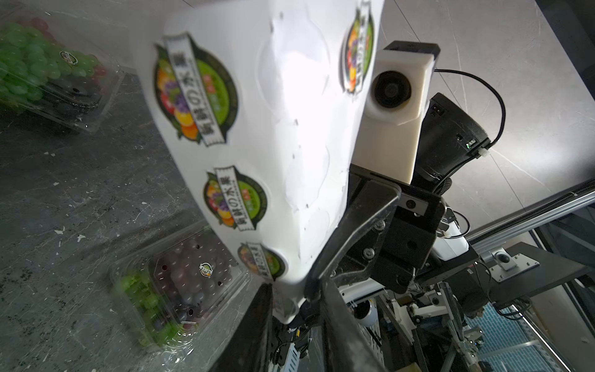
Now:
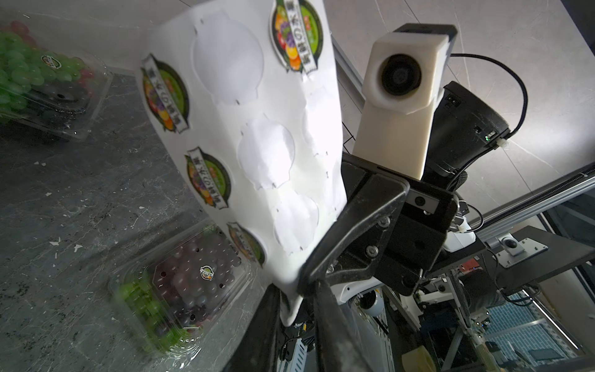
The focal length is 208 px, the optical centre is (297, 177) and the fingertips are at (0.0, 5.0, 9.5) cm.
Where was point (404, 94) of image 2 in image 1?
[395, 106]
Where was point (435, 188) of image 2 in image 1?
[424, 192]
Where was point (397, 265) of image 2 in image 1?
[391, 265]
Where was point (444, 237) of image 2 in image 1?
[434, 238]
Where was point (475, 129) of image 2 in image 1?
[457, 137]
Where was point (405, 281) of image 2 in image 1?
[400, 279]
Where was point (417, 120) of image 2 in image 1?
[407, 130]
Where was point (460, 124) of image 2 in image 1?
[444, 132]
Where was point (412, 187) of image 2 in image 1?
[403, 191]
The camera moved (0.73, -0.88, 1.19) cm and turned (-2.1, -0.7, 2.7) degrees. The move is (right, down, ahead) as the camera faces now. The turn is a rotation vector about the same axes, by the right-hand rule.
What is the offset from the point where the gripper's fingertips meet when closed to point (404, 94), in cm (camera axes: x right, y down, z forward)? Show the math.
Match in image 1: (395, 106)
Lens distortion: small
Corrected for the turn = (395, 106) rotated by (2.1, 0.7, -2.7) degrees = (396, 92)
Shift in x = 396 - 404 = -8 px, too small to triangulate
Depth ≈ 11.1 cm
Right of the camera ≈ 5.7 cm
Down from the camera ≈ -4.2 cm
From the fingertips = (right, down, depth) - fingertips = (5.7, -4.2, 11.1) - (0.0, 5.0, 9.5) = (5.7, -9.2, 1.6) cm
Between the fingers? no
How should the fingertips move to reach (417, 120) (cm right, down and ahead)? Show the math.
Match in image 1: (407, 130)
Lens distortion: small
Corrected for the turn = (407, 130) rotated by (2.1, 0.7, -2.7) degrees = (409, 116)
Shift in x = 409 - 417 = -8 px, too small to triangulate
Depth ≈ 11.9 cm
Right of the camera ≈ 6.9 cm
Down from the camera ≈ -3.1 cm
From the fingertips = (right, down, depth) - fingertips = (6.9, -3.1, 11.9) - (0.0, 5.0, 9.5) = (6.9, -8.1, 2.4) cm
Between the fingers? no
